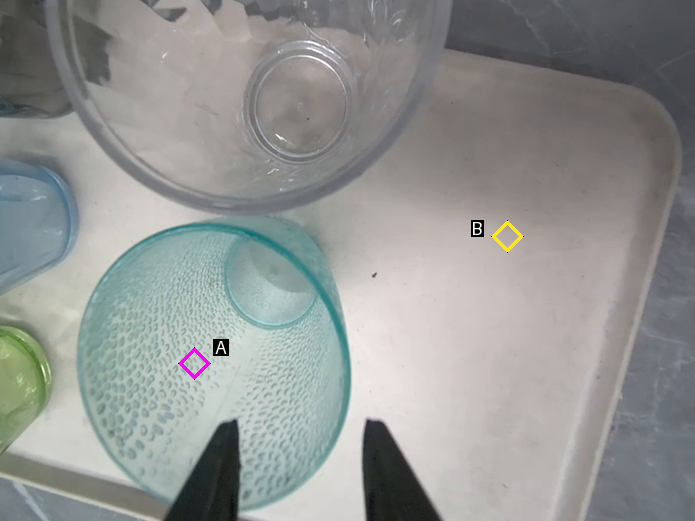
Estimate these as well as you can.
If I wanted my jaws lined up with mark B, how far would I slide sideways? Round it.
Right 0.11m.
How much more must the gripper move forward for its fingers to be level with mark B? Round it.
0.12m.
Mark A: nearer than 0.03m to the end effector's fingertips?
No.
